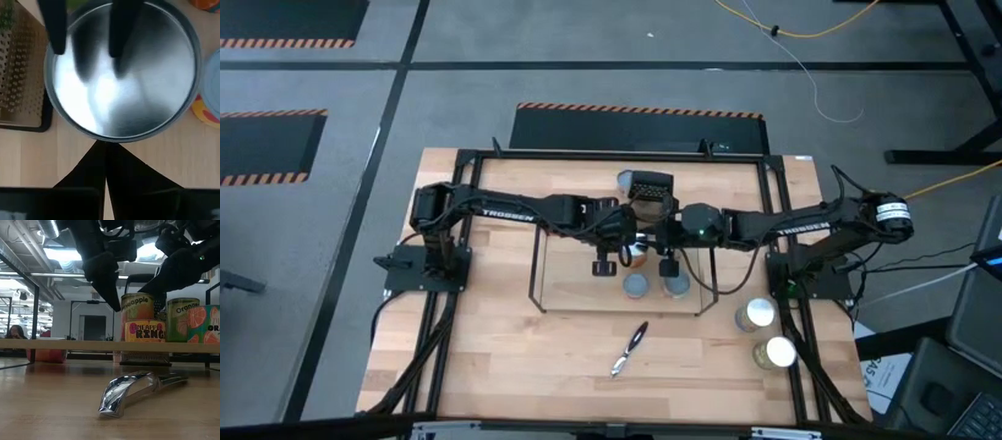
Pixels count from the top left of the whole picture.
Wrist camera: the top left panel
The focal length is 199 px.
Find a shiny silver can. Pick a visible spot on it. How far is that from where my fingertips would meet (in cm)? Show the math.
Where the fingertips would meet: at (103, 146), depth ≈ 11.0 cm
Shiny silver can: at (123, 73), depth ≈ 9.3 cm
Forward = object depth - fingertip depth = 9.3 - 11.0 = -1.7 cm
Right of the fingertips ≈ 0.8 cm
Down from the fingertips ≈ -3.7 cm
Distance = √(forward² + right² + down²) = √((-1.7)² + 0.8² + (-3.7)²) = 4.1 cm
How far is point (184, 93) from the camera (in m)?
0.09
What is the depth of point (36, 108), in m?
0.22
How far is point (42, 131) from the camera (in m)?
0.24
